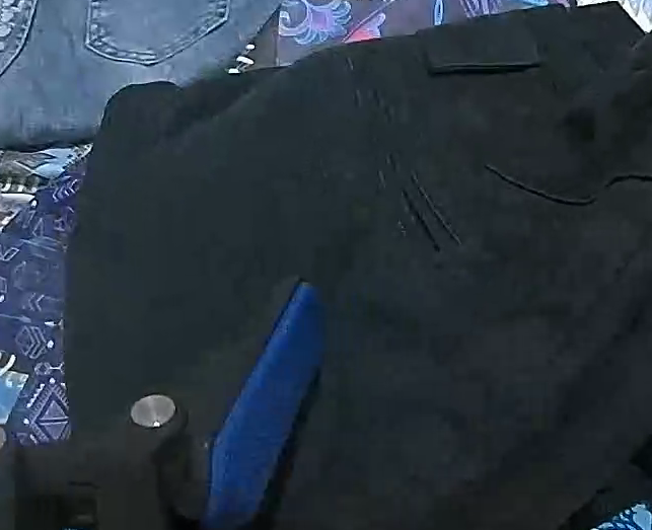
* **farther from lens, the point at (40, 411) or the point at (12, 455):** the point at (40, 411)
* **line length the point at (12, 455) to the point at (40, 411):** 19.3 cm
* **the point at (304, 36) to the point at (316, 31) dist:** 0.8 cm
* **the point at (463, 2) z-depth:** 32.8 cm
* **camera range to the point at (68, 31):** 38.7 cm
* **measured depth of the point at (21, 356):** 27.5 cm
